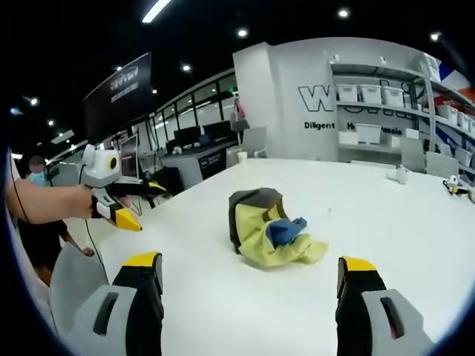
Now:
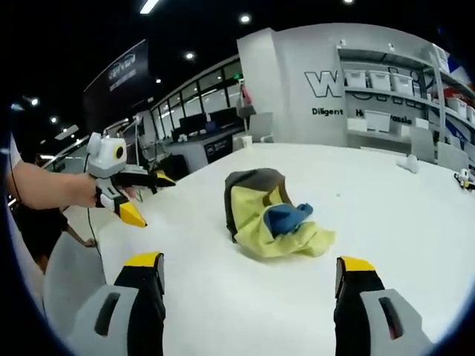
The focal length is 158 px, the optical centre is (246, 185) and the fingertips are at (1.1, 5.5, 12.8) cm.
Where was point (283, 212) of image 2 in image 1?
[282, 227]
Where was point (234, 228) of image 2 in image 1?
[237, 241]
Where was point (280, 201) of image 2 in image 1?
[278, 217]
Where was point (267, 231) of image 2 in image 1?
[269, 242]
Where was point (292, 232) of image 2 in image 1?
[289, 243]
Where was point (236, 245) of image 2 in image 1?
[239, 256]
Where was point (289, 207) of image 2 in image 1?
[286, 222]
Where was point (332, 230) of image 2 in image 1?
[324, 241]
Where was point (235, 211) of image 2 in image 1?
[239, 226]
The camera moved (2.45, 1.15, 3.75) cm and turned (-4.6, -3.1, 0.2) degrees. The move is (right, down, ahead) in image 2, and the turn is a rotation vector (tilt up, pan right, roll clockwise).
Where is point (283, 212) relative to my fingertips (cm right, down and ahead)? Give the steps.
Match in image 1: (282, 227)
Lens distortion: small
With the camera's turn undone = (282, 227) rotated by (4.6, 3.1, -0.2) degrees = (291, 214)
Disparity in x = 291 - 283 = 8 px, too small to triangulate
Depth by eye: about 25.5 cm
Right of the camera: about 6.2 cm
Down from the camera: about 4.5 cm
Offset = (right, down, depth) - fingertips = (6.2, 4.5, 25.5) - (1.1, 5.5, 12.8) = (5.1, -1.0, 12.7) cm
Between the fingers? no
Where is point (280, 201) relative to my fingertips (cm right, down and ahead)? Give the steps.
Match in image 1: (278, 217)
Lens distortion: small
With the camera's turn undone = (278, 217) rotated by (4.6, 3.1, -0.2) degrees = (287, 204)
Disparity in x = 287 - 280 = 7 px, too small to triangulate
Depth by eye: about 36.7 cm
Right of the camera: about 8.2 cm
Down from the camera: about 3.7 cm
Offset = (right, down, depth) - fingertips = (8.2, 3.7, 36.7) - (1.1, 5.5, 12.8) = (7.1, -1.8, 23.9) cm
Between the fingers? no
